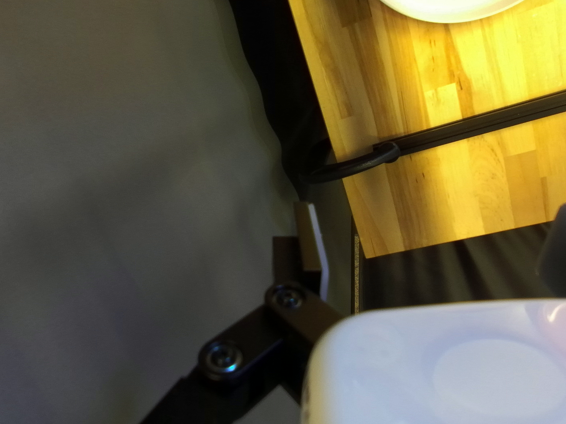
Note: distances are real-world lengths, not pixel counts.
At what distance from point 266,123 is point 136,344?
0.305 meters

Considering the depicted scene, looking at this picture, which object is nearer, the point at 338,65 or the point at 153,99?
the point at 153,99

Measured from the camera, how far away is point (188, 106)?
380 mm

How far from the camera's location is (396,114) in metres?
0.476

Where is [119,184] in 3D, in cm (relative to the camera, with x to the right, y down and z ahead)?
(-11.7, -2.0, 29.4)

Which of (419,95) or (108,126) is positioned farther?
(419,95)

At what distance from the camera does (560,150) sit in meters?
0.485

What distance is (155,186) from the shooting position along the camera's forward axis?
325mm

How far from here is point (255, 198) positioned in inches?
17.63

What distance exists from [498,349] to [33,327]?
0.756 ft

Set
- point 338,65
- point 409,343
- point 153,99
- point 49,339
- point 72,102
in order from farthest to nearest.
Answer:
1. point 338,65
2. point 153,99
3. point 72,102
4. point 49,339
5. point 409,343

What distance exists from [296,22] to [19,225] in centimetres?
33.9

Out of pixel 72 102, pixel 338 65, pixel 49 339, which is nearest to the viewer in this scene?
pixel 49 339

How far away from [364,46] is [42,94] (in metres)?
0.322

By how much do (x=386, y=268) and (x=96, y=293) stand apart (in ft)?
1.233

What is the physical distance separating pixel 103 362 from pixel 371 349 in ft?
0.756

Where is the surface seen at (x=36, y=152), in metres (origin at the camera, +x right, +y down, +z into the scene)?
(-0.147, -0.036, 0.244)

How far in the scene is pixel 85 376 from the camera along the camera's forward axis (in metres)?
0.241

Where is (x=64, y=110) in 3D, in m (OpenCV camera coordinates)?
(-0.142, -0.066, 0.267)

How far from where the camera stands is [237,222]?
0.412 meters

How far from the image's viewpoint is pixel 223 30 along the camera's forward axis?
1.512 ft

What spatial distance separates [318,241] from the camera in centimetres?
12.1
